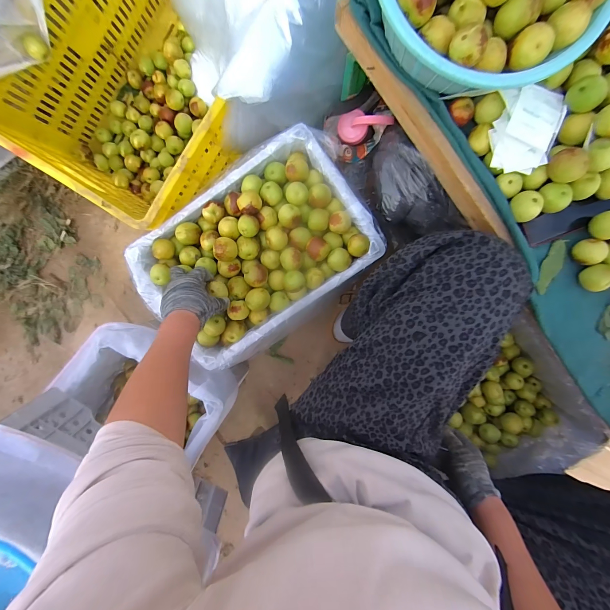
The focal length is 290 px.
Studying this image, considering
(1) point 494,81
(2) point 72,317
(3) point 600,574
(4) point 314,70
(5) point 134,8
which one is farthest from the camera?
(2) point 72,317

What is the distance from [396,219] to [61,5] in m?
0.717

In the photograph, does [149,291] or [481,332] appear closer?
[481,332]

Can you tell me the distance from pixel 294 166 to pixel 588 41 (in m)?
0.389

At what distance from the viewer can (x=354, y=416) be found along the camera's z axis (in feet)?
1.250

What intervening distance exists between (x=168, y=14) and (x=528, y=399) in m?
1.219

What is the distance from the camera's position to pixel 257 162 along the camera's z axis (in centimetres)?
53.2

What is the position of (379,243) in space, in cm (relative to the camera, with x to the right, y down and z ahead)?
(13.8, -11.4, 53.2)

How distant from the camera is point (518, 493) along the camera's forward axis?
46.7 cm

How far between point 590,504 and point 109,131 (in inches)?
48.45

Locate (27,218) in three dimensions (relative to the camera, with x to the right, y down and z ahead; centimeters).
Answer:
(-73.9, -23.1, 76.6)

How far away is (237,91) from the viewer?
0.481 metres

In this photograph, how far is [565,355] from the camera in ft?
1.387

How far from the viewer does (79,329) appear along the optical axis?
82.7 cm

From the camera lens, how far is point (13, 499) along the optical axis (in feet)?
1.226

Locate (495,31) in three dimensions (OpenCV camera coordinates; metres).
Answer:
(0.208, -0.299, 0.314)

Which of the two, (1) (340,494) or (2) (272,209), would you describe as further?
(2) (272,209)

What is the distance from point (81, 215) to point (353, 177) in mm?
748

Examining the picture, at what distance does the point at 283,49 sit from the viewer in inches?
18.78

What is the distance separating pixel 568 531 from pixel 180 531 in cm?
54.0

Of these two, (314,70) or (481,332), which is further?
(314,70)

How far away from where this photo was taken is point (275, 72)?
487 mm

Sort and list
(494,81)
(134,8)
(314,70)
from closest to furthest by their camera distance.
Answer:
(494,81) < (314,70) < (134,8)
